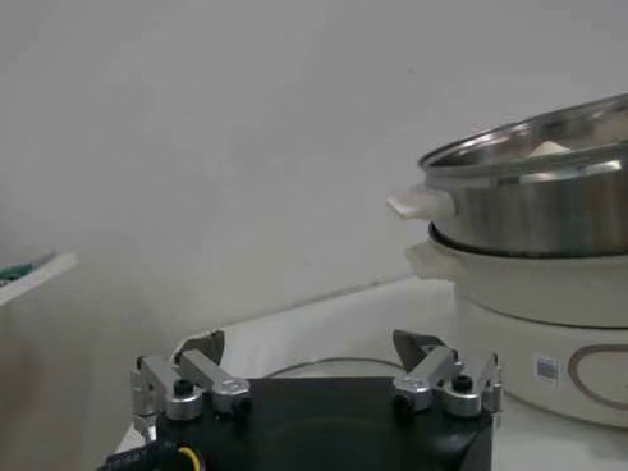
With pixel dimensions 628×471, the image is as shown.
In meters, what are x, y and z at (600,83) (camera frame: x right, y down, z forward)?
(0.439, -0.233, 0.671)

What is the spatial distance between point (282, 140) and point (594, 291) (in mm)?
493

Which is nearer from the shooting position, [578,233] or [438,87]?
[578,233]

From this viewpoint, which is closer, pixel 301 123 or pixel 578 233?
pixel 578 233

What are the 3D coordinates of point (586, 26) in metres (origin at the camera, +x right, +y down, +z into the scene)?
(0.406, -0.312, 0.651)

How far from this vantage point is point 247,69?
0.653 m

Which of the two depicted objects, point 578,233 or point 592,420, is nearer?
point 578,233

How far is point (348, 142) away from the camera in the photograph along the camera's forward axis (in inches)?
26.86

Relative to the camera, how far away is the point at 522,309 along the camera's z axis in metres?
0.334

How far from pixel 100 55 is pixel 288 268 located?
45.7 cm

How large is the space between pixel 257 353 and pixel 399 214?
1.091ft

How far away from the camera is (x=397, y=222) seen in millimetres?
713

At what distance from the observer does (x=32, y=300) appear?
727mm

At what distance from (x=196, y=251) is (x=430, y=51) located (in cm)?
49.4

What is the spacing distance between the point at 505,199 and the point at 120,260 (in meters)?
0.631

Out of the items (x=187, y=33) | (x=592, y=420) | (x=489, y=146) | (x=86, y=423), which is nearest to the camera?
(x=592, y=420)

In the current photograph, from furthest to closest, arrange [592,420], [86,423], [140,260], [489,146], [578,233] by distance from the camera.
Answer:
[86,423] > [140,260] > [489,146] > [592,420] > [578,233]

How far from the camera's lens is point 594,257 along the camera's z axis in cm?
28.4

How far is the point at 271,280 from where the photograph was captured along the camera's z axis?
0.731 m

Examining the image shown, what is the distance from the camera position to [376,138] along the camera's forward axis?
2.236ft

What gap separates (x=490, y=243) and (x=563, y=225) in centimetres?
5.6

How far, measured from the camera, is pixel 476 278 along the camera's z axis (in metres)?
0.362

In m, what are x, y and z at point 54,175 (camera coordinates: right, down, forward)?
(-0.441, -0.101, 0.684)
